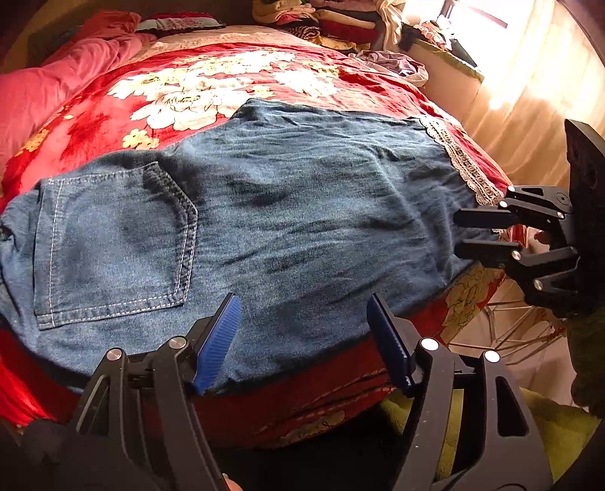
- Find the distance between point (106,181) and point (266,408). (in centimetres) Reply in plain English.
- The estimated distance from point (266,408) to point (106,181) is 18.2 cm.
- Is point (463,292) less than 8 cm away from where the picture was taken? Write 1 for yes and 0 for no.
- 0
- Give me the range from the camera to point (128,164). (in centimetres) Reply in plain English.
- The estimated depth of point (128,164) from the camera is 12.7 cm.
- Let me know the depth of point (272,176). (in centimetres) Reply in plain English.
- The distance between the lens and point (272,176) is 16.4 cm.
